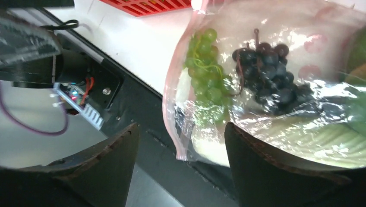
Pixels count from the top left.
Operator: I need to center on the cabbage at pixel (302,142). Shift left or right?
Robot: right
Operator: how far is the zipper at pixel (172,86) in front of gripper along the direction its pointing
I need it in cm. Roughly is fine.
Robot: roughly 7 cm
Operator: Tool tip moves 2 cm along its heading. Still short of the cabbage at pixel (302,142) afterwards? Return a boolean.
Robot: false
